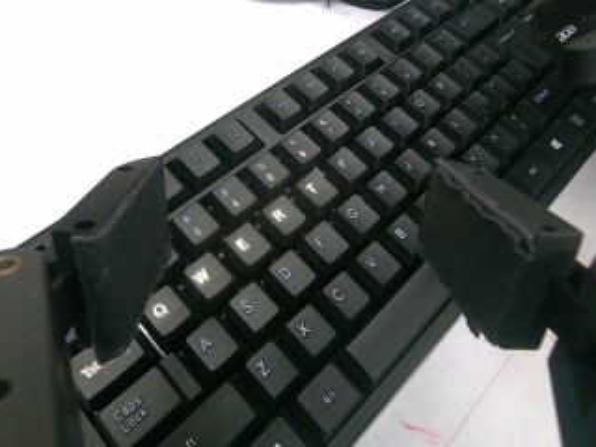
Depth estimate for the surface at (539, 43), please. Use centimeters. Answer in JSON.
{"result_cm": 24}
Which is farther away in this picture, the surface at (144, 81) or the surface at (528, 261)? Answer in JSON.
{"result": "surface at (144, 81)"}
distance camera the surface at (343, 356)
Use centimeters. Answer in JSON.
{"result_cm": 14}
